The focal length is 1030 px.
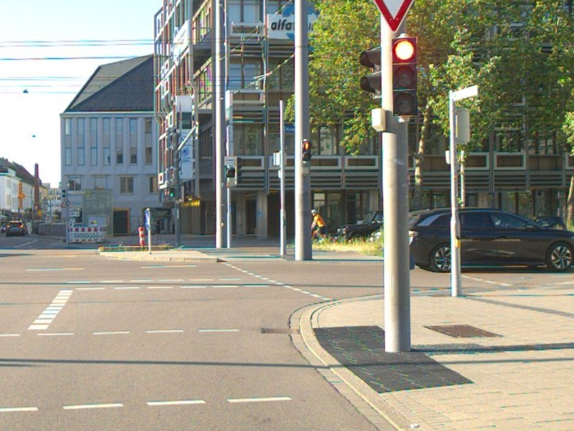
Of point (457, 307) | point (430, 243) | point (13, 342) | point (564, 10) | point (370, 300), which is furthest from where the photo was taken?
point (564, 10)

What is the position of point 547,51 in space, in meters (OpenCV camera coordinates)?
(17.35, -10.50, 71.53)

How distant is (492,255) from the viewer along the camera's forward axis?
2623cm

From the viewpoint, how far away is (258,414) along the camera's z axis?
26.0ft

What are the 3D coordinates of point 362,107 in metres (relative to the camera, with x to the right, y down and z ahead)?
(4.81, -6.60, 67.51)

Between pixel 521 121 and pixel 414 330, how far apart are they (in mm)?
50281

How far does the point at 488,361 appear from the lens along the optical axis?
10505 mm

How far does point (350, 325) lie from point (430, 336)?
1.48m

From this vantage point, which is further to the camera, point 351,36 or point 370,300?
point 351,36

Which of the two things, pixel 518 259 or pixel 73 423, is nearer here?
pixel 73 423

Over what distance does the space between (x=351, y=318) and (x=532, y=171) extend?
189ft

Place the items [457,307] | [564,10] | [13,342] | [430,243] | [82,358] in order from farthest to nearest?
1. [564,10]
2. [430,243]
3. [457,307]
4. [13,342]
5. [82,358]

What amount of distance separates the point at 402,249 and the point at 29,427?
63.3 ft

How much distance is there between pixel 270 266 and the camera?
2690cm

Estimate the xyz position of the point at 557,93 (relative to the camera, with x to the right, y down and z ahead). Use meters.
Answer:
(15.20, -6.59, 60.30)

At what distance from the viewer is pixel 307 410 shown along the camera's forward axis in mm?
8081

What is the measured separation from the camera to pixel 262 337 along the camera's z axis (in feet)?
41.6

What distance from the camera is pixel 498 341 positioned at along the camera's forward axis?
12.2m

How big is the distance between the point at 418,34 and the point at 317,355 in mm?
47536

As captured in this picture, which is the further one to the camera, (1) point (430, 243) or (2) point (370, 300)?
(1) point (430, 243)

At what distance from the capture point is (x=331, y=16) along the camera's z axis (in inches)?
2413

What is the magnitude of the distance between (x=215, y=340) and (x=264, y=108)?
54.4m

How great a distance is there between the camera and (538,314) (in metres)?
15.1
